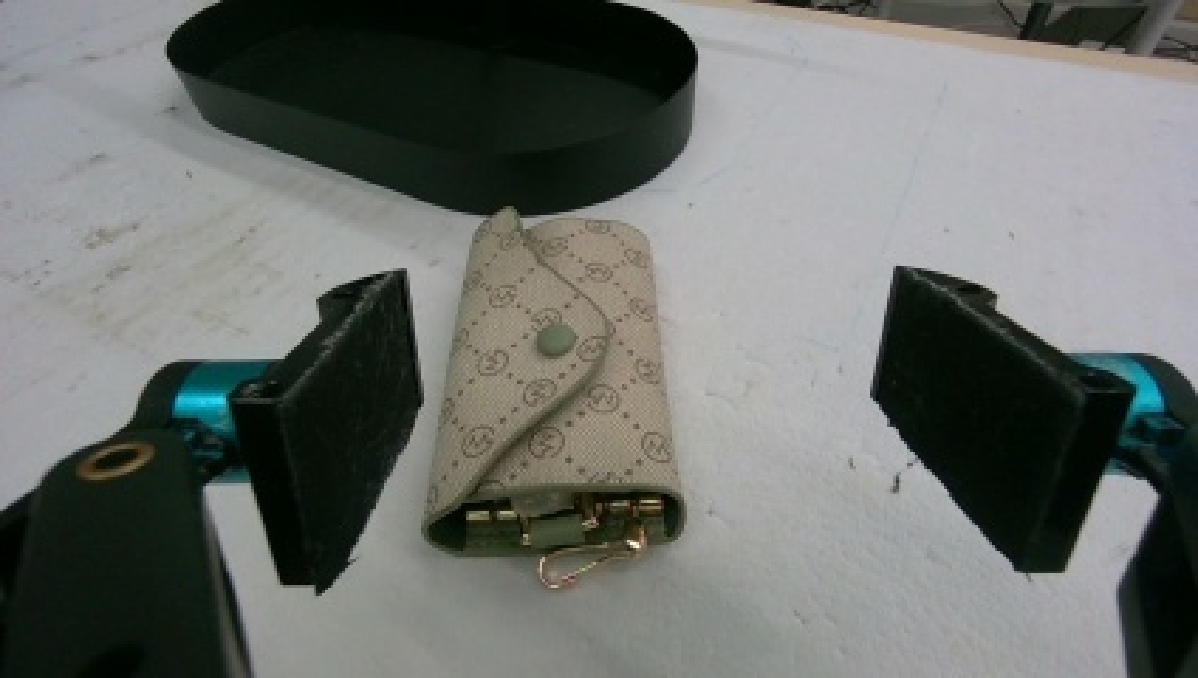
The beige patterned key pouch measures 5.7 cm across.
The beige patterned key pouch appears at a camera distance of 14.1 cm.
